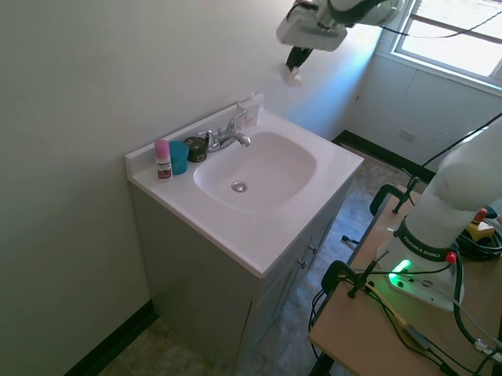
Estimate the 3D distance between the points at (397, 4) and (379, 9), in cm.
6.0
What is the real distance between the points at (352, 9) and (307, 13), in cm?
16.5
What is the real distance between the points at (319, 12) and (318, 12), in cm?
0.2
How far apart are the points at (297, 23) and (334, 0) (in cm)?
13.2
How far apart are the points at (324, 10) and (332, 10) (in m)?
0.109
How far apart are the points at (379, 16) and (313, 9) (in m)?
0.159
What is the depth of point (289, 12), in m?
0.682
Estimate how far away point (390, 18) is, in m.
0.639
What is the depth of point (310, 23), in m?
0.711
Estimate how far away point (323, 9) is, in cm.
68.7
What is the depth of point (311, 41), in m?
0.763
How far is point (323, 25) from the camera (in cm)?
72.3
